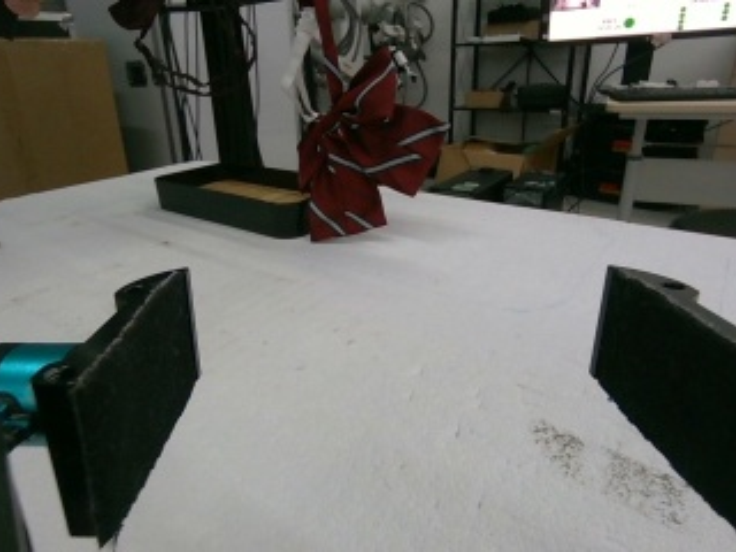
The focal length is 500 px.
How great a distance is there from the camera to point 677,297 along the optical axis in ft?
0.277

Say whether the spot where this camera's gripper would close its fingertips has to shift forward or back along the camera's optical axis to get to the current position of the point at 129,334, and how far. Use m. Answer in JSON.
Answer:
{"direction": "back", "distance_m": 0.038}

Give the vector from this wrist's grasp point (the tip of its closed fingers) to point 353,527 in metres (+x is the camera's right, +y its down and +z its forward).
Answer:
(-0.008, 0.073, 0.047)

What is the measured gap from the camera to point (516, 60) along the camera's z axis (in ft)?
10.112

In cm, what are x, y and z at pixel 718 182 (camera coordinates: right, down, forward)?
(110.3, -29.3, 162.1)

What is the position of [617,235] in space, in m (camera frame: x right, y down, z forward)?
(0.194, -0.031, 0.398)

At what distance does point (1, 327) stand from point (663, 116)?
142.8cm

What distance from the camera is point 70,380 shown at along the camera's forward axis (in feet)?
0.201

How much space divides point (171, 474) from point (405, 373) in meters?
0.110

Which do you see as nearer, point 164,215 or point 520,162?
point 164,215

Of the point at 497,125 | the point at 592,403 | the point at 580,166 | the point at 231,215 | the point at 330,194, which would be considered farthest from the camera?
the point at 497,125

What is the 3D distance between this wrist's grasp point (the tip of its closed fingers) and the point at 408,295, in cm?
20.1

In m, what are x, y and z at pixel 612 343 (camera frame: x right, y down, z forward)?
(0.048, 0.013, 0.101)

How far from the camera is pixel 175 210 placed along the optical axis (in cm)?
48.7

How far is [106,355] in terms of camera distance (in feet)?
0.223

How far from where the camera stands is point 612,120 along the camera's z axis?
8.291ft

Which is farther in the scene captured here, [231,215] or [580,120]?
[580,120]

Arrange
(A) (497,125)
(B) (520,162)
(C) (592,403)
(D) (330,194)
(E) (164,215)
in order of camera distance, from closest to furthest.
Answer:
1. (C) (592,403)
2. (D) (330,194)
3. (E) (164,215)
4. (B) (520,162)
5. (A) (497,125)

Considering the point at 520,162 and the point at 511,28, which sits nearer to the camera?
the point at 520,162

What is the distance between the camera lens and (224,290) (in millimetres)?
321

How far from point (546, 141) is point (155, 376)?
2.668 metres

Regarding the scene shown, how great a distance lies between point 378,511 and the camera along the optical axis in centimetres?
16.5

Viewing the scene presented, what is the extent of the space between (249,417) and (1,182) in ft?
6.409

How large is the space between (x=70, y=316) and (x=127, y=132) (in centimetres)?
228.1

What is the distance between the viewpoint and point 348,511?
165 millimetres

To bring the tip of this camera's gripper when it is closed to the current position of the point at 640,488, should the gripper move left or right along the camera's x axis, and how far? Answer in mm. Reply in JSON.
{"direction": "right", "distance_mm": 90}

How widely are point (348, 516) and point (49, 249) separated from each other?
0.364 meters
